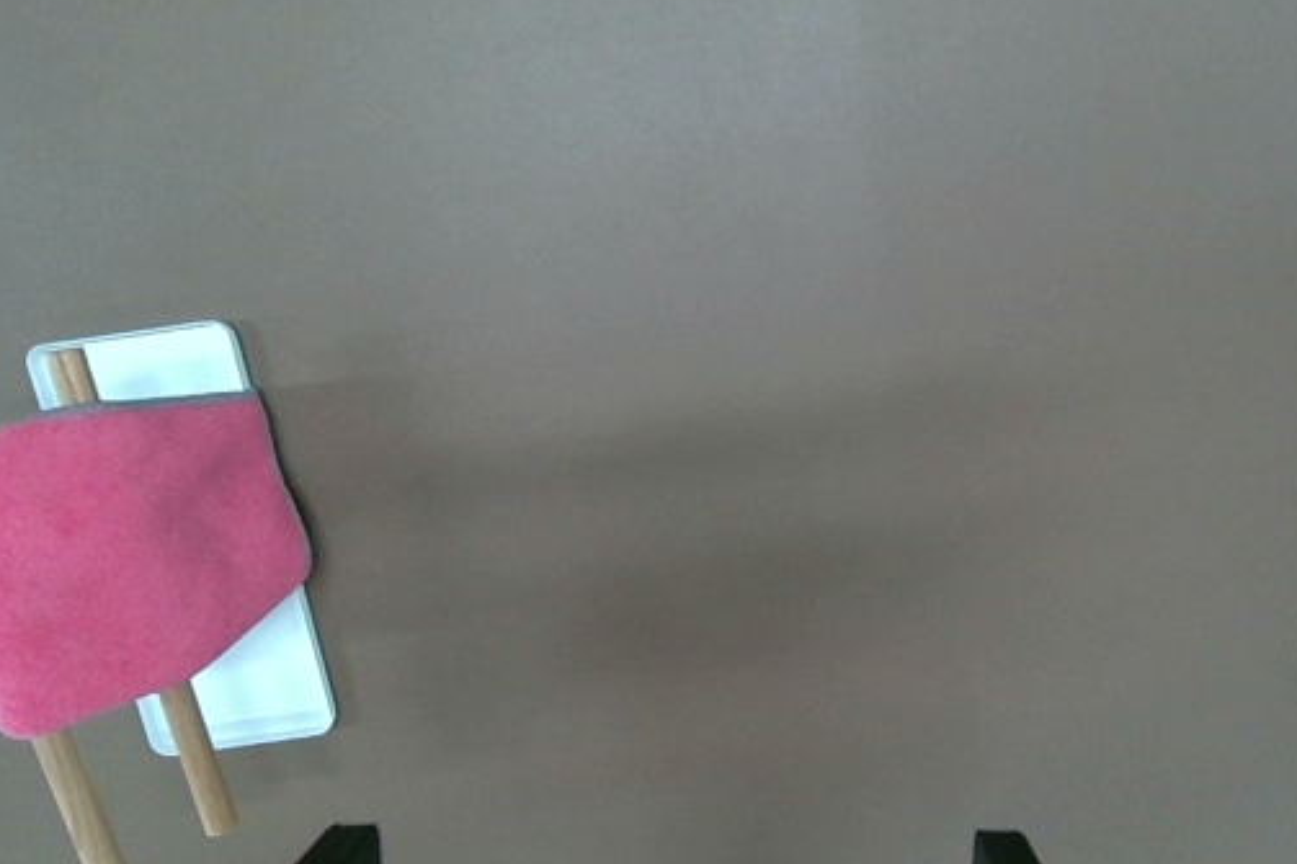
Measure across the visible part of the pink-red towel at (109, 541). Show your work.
Physical size ≈ 13.2 cm
Endpoints: (64, 414), (161, 686)
Size in pixels = √((161 - 64)² + (686 - 414)²) = 289 px
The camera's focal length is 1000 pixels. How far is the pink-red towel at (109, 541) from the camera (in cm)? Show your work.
Distance = focal length · physical size / size in pixels = 1000 · 13.2 / 289 = 45.7 cm
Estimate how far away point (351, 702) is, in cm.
58.4
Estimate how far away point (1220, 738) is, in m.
0.613
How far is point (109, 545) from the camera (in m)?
0.441
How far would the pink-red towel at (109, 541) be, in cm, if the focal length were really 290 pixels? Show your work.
Distance = focal length · physical size / size in pixels = 290 · 13.2 / 289 = 13.2 cm
